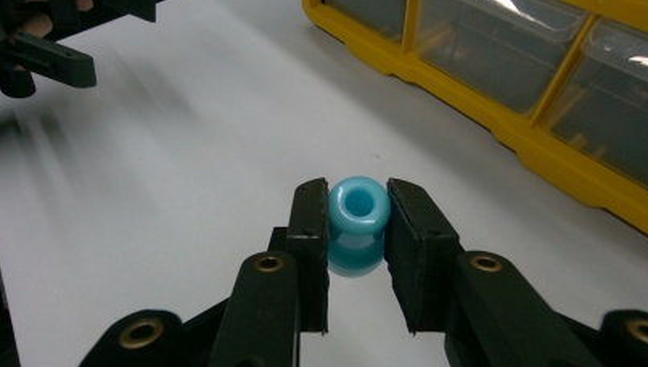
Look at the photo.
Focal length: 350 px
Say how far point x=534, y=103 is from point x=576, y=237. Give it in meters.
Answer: 0.091 m
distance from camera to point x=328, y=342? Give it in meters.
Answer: 0.194 m
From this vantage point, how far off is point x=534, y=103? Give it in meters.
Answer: 0.233 m
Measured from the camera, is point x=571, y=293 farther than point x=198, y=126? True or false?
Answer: false
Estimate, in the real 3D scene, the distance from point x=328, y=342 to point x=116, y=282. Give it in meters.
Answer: 0.143 m
